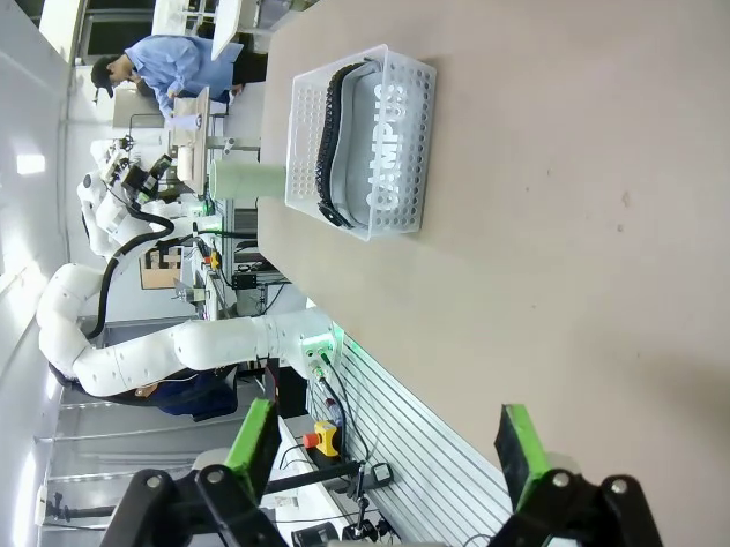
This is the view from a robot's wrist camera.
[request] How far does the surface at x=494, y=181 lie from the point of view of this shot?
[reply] Approximately 14.9 inches.
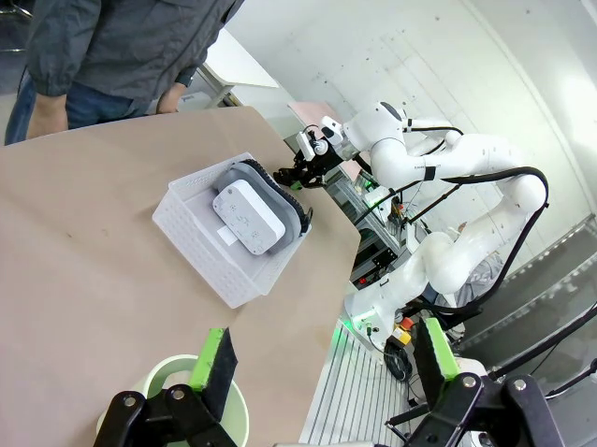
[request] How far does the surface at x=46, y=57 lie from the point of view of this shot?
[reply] Approximately 14.5 inches.
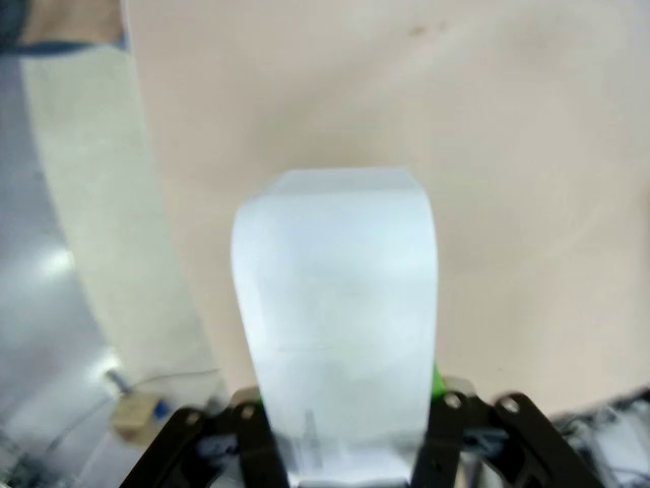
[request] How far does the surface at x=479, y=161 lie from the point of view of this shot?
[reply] Approximately 7.9 inches.
